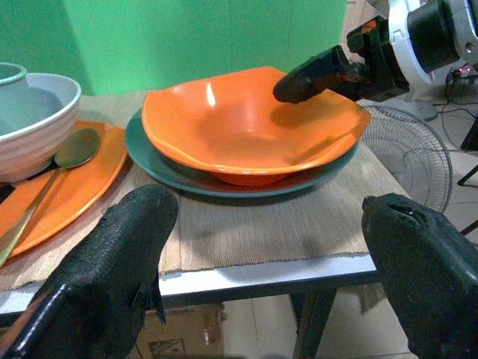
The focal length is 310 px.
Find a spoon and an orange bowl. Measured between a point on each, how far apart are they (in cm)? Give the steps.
Spoon: pixel (78, 149), depth ≈ 29.4 cm
Orange bowl: pixel (222, 125), depth ≈ 31.6 cm
Difference across the image ≈ 14.1 cm
Depth difference = 31.6 - 29.4 = 2.2 cm
Distance = √(difference across the image² + depth difference²) = √(14.1² + 2.2²) = 14.3 cm
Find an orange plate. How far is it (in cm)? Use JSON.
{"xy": [77, 190], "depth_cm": 25.4}
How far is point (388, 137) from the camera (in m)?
0.874
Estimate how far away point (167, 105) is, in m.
0.282
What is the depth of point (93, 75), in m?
0.412
